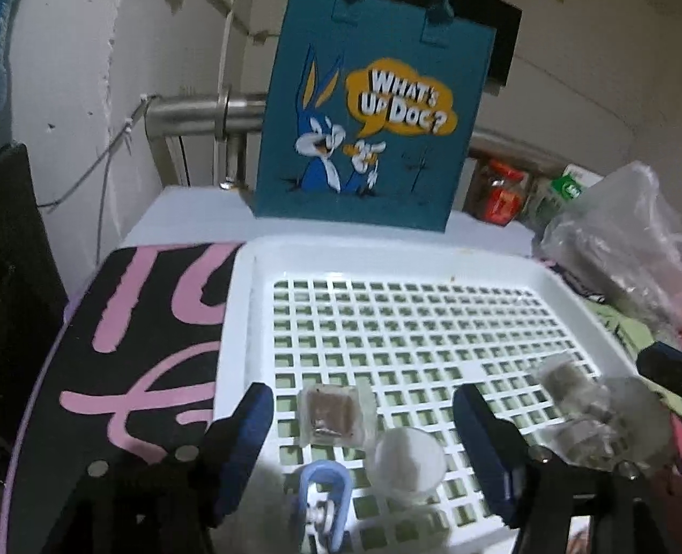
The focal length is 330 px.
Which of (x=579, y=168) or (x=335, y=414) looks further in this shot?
(x=579, y=168)

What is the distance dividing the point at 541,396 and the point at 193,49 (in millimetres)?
740

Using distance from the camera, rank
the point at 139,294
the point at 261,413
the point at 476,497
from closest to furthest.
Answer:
the point at 261,413
the point at 476,497
the point at 139,294

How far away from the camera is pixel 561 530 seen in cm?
4.0

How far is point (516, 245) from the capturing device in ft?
1.50

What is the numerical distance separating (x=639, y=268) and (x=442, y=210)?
0.31 m

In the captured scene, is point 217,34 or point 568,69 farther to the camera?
point 568,69

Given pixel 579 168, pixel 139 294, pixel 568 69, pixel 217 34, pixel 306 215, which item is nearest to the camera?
pixel 139 294

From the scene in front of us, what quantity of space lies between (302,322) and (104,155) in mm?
295

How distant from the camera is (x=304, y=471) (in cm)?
11.9

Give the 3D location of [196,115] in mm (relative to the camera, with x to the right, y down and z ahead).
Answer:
(-198, -222, 380)

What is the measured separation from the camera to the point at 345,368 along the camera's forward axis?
0.643ft

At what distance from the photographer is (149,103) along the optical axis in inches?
13.90

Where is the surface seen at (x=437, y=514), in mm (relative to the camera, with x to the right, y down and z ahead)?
(45, 113, 122)

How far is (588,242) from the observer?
36.6 centimetres

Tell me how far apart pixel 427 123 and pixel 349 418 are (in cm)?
35.7

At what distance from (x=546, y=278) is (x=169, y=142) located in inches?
23.41

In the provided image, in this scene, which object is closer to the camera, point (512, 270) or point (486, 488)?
point (486, 488)

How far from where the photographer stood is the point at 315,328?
0.22 metres

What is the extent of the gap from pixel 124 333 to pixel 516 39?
1.87 m

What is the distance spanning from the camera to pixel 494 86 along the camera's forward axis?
137.1cm

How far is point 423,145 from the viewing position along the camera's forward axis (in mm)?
386

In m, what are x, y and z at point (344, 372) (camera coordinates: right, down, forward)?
(0.002, 0.057, 0.193)
